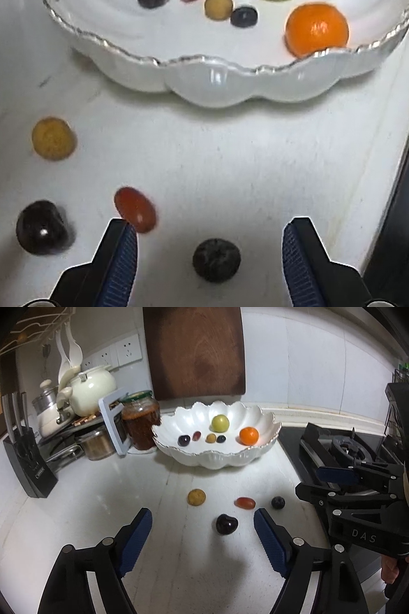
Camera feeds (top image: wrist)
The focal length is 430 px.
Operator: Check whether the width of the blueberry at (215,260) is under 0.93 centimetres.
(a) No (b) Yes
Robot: (a) No
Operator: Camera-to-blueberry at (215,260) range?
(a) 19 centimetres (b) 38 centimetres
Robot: (a) 19 centimetres
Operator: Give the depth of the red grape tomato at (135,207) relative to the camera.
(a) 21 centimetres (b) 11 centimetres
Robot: (a) 21 centimetres
